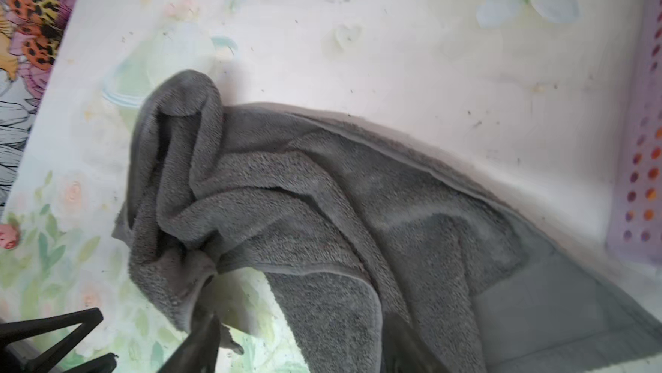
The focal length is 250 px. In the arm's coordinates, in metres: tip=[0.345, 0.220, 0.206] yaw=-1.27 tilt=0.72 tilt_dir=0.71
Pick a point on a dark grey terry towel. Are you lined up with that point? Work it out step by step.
Dark grey terry towel: at (371, 234)
Where the gripper would land, going straight down: (352, 268)
Error right in the picture: about 0.018 m
Error up in the picture: about 0.029 m
Picture right, in the arm's axes = (cos(yaw), sin(yaw)) = (cos(-1.27), sin(-1.27)) = (0.296, -0.955)
Picture up, in the arm's axes = (-sin(yaw), cos(yaw)) = (0.955, 0.296)
Move = error right * picture right + error up * picture up = 0.018 * (0.296, -0.955) + 0.029 * (0.955, 0.296) = (0.033, -0.009) m
New position = tip + move = (0.345, 0.220) + (0.033, -0.009) = (0.378, 0.211) m
Length of the move = sqrt(0.033^2 + (-0.009)^2) = 0.034 m
Lined up (within 0.02 m)? 0.034 >= 0.02, so no
